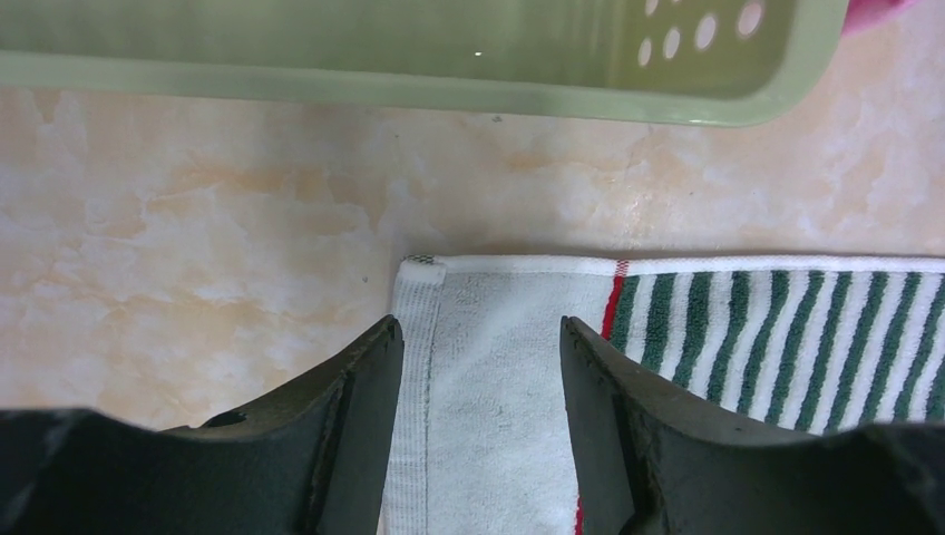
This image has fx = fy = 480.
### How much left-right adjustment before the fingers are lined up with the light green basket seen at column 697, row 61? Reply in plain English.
That's 2.2 inches to the right.

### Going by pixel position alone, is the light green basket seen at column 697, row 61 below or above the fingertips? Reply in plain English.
In the image, the light green basket seen at column 697, row 61 is above the fingertips.

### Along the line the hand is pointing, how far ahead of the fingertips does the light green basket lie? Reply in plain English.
Looks like 1.4 inches.

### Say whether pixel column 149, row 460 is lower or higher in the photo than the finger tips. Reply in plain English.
In the photo, pixel column 149, row 460 appears lower than the finger tips.

